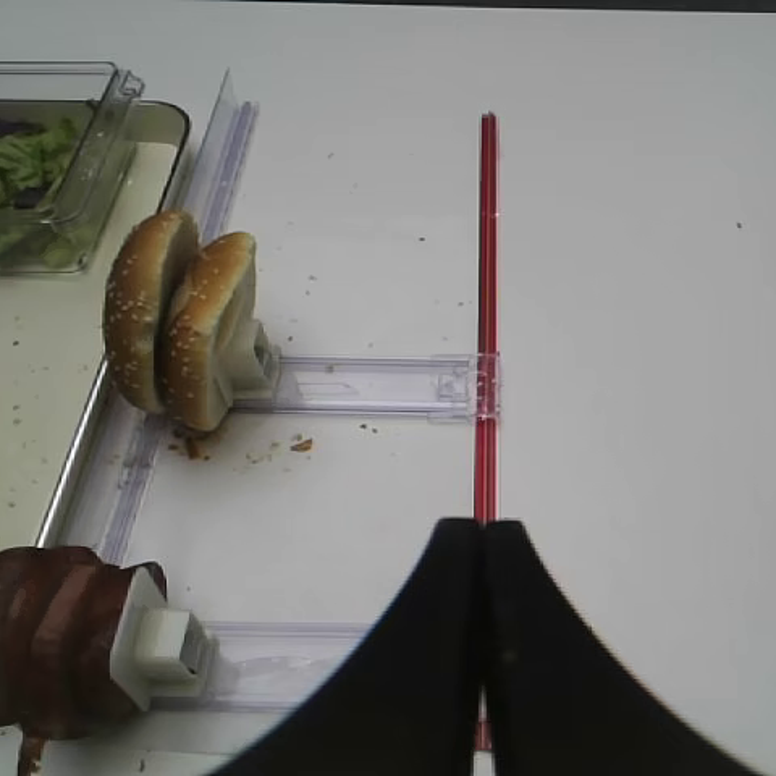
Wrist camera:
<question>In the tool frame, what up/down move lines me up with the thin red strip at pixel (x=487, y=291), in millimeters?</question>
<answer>The up/down move of the end effector in its own frame that lines it up with the thin red strip at pixel (x=487, y=291) is 55 mm down.</answer>
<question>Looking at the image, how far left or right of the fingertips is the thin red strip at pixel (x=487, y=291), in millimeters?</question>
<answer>For the thin red strip at pixel (x=487, y=291): 5 mm right.</answer>
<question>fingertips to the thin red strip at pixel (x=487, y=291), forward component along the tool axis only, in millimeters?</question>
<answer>313 mm along the approach axis.</answer>
